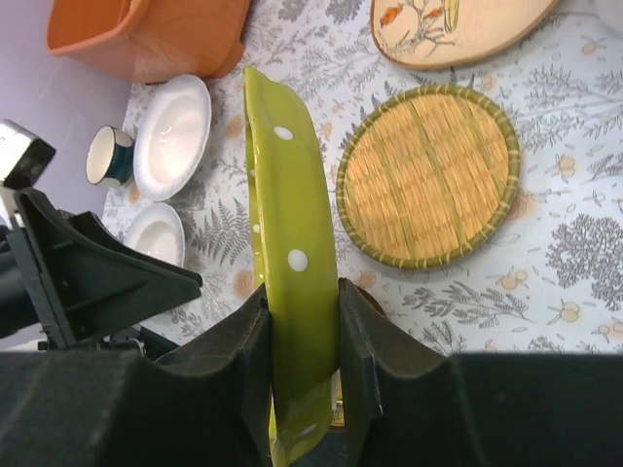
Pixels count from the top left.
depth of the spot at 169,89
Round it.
0.63 m.
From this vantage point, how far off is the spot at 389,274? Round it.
0.38 m.
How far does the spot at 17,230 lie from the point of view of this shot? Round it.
0.24 m.
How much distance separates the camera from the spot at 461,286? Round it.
0.34 m.
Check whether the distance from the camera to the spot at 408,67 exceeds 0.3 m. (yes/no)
Yes.
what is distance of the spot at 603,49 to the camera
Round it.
0.30 m.
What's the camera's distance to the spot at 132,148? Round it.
0.70 m.
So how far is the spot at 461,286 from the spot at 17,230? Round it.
0.34 m.
